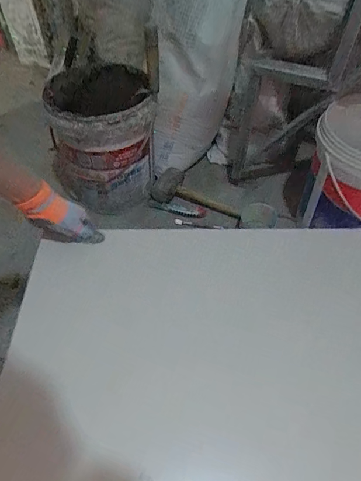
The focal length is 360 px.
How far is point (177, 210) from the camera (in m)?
1.148
